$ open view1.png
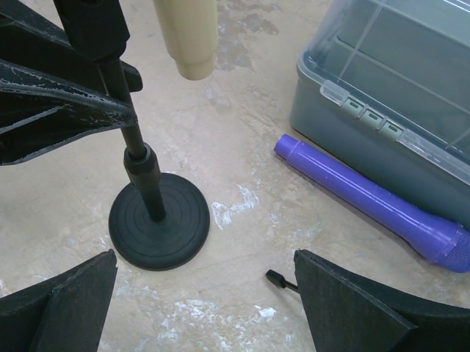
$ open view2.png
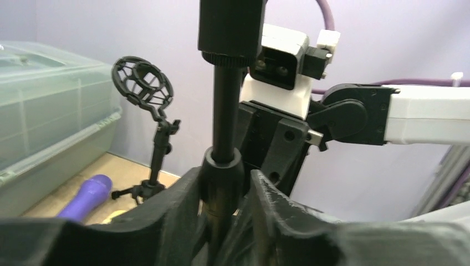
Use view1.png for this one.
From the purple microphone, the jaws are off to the left as seen in the photo.
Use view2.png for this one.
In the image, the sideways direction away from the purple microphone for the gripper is right.
